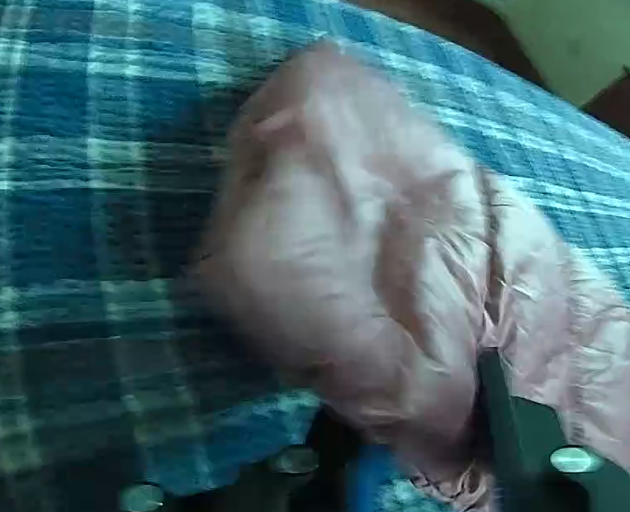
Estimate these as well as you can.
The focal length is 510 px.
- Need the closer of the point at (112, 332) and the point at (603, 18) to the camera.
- The point at (112, 332)
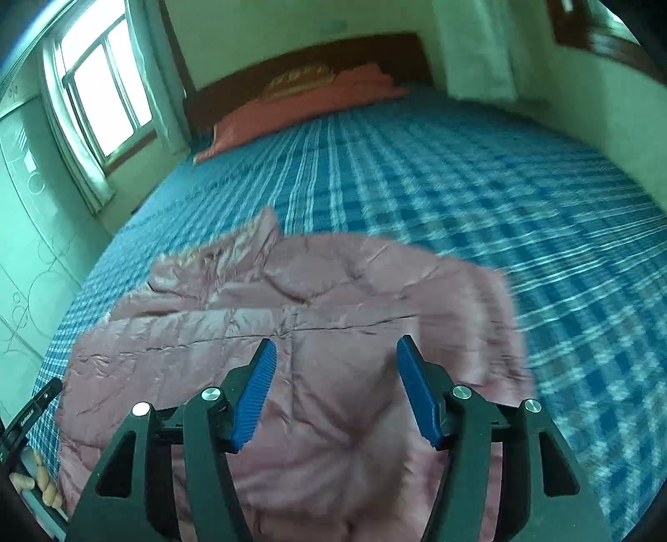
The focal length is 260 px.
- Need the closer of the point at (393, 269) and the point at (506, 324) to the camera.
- The point at (506, 324)
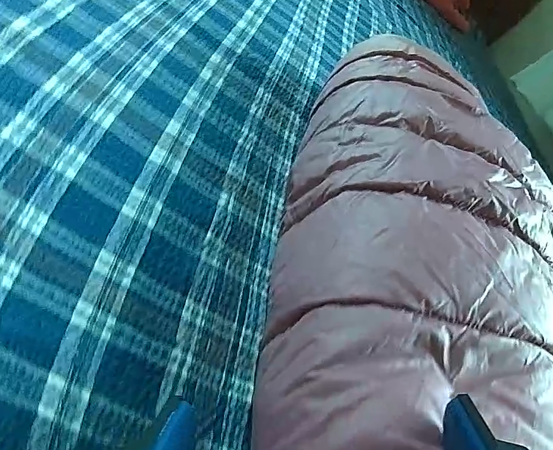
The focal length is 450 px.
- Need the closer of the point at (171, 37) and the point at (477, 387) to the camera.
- The point at (477, 387)
